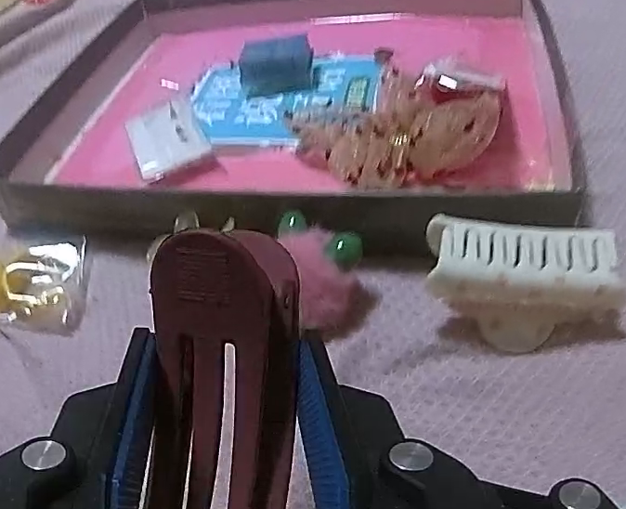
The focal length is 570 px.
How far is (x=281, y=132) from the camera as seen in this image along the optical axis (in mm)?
311

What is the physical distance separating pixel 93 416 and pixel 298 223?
0.477ft

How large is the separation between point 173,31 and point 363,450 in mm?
420

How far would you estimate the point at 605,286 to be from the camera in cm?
18.1

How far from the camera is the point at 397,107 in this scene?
270 millimetres

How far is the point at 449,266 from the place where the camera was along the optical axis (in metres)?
0.192

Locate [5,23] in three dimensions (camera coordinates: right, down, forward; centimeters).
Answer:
(-31.0, -23.5, 48.5)

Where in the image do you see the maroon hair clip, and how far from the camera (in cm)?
(207, 459), 11.2 cm

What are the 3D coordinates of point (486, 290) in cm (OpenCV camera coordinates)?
(6.1, 1.3, 19.4)

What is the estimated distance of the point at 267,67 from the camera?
1.065 ft

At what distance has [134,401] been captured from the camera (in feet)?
0.305

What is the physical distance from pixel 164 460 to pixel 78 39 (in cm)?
44.2

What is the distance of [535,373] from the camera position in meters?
0.195

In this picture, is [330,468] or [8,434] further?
[8,434]

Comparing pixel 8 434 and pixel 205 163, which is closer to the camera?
pixel 8 434

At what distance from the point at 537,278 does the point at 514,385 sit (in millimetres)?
39

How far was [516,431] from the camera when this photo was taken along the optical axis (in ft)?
0.600

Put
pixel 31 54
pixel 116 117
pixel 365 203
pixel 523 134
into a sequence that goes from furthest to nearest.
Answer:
pixel 31 54
pixel 116 117
pixel 523 134
pixel 365 203
